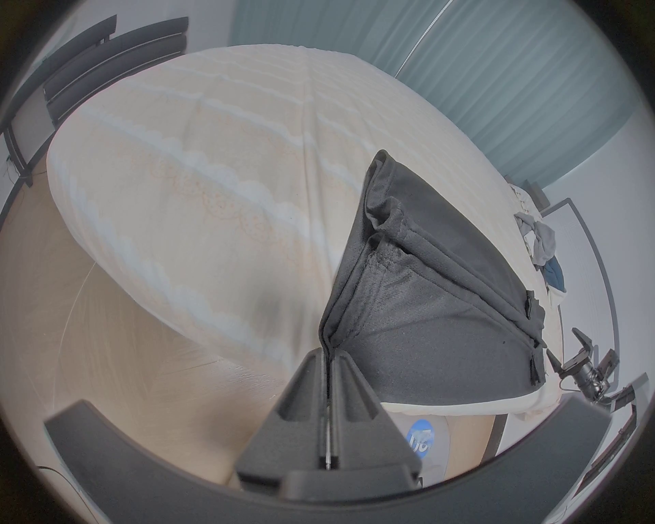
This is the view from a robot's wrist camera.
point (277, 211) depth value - 11 centimeters
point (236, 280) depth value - 8 centimeters
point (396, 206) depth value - 12 centimeters
